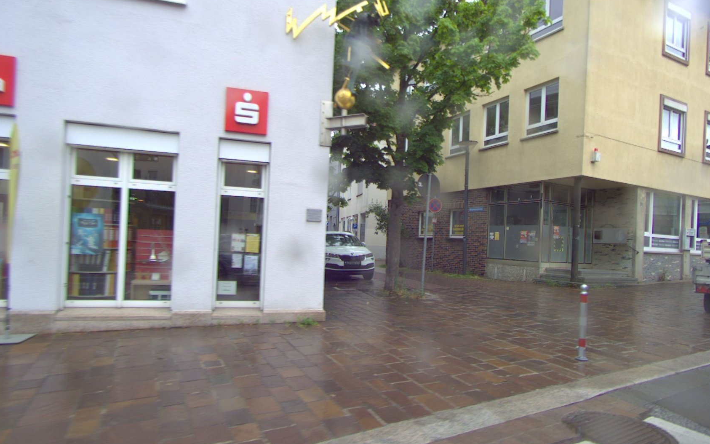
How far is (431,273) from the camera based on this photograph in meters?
16.1

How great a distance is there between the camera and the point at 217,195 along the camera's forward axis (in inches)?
259

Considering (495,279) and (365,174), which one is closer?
(365,174)

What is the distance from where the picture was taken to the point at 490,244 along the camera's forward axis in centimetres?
1650

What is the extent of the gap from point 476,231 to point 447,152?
385 cm

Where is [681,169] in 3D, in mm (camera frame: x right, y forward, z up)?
(12296, 16122, 1883)

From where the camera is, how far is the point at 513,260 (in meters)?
15.4

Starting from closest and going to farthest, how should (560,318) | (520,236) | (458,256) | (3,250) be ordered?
(560,318), (3,250), (520,236), (458,256)

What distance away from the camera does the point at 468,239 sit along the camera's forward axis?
17.3m

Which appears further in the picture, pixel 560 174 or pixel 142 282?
pixel 560 174

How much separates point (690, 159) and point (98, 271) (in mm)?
19902

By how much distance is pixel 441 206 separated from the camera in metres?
18.7

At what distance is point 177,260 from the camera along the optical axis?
6230 millimetres

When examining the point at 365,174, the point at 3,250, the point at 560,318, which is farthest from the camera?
the point at 365,174

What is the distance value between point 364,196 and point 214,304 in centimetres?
2510

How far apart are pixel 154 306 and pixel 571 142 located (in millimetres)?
12815

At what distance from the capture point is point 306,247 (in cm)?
681

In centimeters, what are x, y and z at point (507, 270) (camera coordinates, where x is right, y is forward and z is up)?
(568, 1564, -176)

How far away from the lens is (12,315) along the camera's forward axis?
5.48 m

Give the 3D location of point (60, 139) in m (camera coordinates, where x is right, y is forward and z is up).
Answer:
(-4.18, 5.80, 1.13)

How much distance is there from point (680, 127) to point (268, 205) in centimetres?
1668

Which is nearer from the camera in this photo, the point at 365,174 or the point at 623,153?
the point at 365,174

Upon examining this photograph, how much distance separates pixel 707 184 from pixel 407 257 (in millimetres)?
12474
